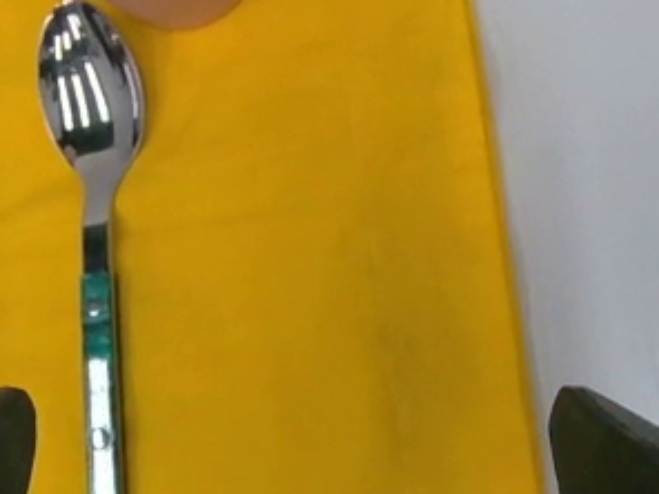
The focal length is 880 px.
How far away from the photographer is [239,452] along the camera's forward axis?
292 mm

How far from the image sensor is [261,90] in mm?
310

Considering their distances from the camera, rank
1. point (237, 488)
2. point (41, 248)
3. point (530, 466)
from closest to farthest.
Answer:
point (530, 466)
point (237, 488)
point (41, 248)

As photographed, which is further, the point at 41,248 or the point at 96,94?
the point at 41,248

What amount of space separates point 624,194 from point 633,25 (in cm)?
5.4

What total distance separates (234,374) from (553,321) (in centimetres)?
10.7

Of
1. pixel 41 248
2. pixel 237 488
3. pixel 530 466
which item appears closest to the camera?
pixel 530 466

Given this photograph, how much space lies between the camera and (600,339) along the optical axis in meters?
0.267

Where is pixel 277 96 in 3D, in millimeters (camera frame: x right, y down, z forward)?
(-18, -52, 308)

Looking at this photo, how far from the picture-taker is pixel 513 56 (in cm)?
28.7

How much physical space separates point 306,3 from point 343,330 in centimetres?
11.6

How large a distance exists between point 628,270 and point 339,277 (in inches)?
3.59

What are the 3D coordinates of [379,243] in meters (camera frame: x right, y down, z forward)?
(0.016, -0.001, 0.289)

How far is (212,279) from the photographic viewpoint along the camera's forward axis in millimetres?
304

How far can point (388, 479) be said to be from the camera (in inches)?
10.87

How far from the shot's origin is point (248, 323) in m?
0.298

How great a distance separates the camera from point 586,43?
28.1 centimetres

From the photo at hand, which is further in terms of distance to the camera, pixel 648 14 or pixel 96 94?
pixel 96 94

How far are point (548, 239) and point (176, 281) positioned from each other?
12.8cm

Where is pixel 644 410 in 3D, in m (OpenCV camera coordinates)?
(0.094, 0.049, 0.260)

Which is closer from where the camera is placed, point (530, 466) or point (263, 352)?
point (530, 466)

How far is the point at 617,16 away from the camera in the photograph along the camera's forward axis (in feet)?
0.919
